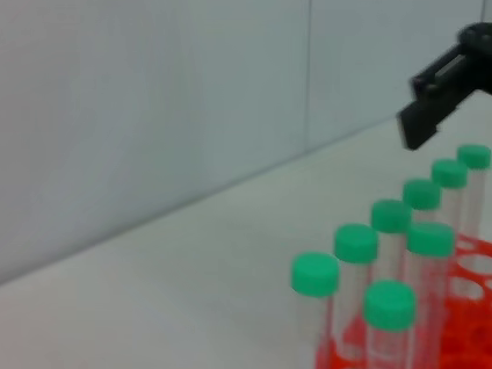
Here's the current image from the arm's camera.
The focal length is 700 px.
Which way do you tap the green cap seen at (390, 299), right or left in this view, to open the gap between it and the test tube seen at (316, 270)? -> right
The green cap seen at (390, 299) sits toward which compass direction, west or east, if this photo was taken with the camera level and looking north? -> east
